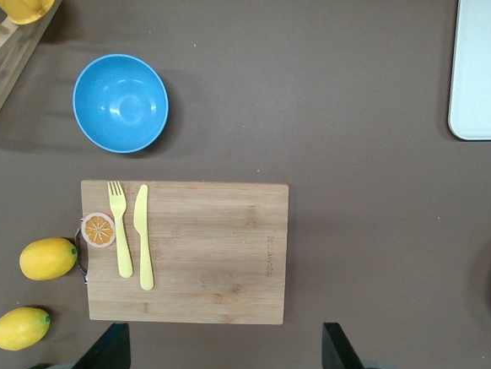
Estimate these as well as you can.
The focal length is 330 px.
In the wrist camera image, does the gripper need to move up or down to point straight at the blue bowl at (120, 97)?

up

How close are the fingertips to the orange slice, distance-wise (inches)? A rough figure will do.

17

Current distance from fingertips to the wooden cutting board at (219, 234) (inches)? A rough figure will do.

15

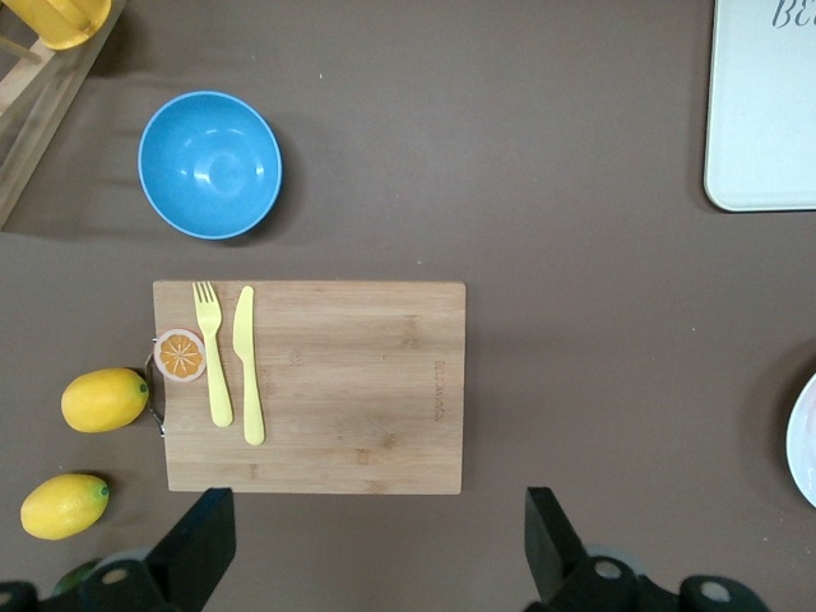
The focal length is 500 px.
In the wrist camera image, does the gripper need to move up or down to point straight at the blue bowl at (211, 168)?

up

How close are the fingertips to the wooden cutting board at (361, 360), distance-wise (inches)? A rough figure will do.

15

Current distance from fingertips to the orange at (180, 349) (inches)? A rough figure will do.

17

